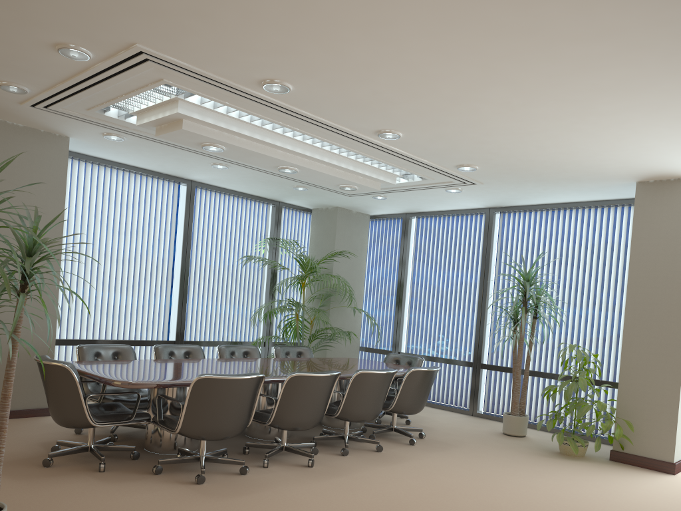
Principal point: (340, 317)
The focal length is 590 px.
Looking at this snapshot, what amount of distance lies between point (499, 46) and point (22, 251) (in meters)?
2.81

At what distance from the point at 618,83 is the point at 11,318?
589 cm

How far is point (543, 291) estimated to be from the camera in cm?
728

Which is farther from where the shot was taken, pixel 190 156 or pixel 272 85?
pixel 190 156

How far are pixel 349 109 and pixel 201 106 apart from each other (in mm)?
1274

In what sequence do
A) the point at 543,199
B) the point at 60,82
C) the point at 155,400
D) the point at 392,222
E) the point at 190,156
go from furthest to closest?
the point at 392,222 → the point at 543,199 → the point at 190,156 → the point at 155,400 → the point at 60,82

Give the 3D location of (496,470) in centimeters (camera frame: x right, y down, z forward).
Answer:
(149, 146, 562)

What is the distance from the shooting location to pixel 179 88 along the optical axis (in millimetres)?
4543

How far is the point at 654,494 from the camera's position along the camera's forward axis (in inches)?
206

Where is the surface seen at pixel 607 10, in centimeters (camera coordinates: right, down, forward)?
(135, -155, 297)

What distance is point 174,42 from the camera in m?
3.75

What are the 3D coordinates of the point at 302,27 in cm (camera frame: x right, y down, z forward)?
(-22, -169, 341)

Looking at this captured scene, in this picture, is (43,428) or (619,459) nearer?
(43,428)

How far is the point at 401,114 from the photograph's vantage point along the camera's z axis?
4783 millimetres

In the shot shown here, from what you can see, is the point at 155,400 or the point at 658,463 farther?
the point at 658,463

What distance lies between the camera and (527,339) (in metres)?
8.14

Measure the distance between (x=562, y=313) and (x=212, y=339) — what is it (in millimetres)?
5001

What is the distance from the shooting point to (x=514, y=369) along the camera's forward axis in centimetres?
744

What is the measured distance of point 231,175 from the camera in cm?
767

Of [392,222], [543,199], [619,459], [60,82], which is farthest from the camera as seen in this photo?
[392,222]

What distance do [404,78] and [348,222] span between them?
5615 mm

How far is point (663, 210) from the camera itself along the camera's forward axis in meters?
6.16

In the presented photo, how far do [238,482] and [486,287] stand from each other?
5.14 meters
